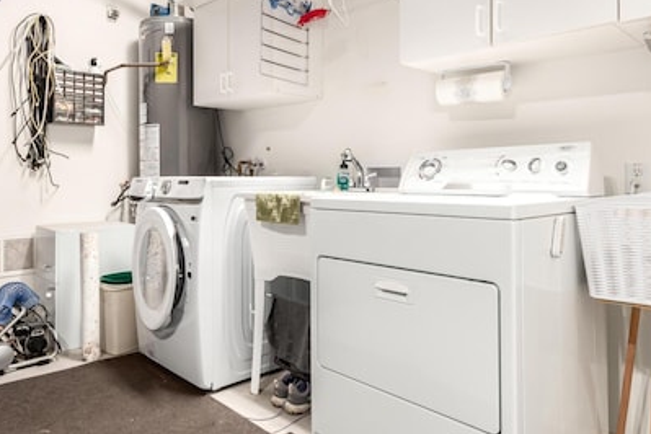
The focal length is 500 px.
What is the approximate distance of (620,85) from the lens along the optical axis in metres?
2.01

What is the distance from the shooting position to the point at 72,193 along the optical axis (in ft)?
11.7

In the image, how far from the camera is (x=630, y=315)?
79.0 inches

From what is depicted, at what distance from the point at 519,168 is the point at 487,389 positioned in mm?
964

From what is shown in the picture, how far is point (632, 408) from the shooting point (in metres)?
2.12

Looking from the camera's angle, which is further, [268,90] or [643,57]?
[268,90]

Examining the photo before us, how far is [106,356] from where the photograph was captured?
124 inches

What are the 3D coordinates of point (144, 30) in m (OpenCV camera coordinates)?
(-1.36, -1.40, 3.59)

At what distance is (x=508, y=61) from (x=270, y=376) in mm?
2050

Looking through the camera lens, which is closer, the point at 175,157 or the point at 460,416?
the point at 460,416

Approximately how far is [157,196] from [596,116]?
222 centimetres

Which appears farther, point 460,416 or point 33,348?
point 33,348

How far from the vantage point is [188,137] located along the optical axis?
3.58m

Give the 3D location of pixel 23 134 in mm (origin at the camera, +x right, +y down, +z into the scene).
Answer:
(-2077, -569, 3313)

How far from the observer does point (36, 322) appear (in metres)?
3.11

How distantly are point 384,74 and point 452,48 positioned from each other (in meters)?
0.83

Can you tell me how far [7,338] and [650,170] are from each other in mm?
3354

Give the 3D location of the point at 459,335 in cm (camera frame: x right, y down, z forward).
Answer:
(39, 34, 152)

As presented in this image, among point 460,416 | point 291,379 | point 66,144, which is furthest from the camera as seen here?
point 66,144

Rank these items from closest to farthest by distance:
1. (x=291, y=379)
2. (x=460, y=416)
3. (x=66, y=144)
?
1. (x=460, y=416)
2. (x=291, y=379)
3. (x=66, y=144)

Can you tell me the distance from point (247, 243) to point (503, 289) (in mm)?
1625

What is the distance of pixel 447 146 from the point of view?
101 inches

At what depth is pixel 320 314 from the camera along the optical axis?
77.7 inches
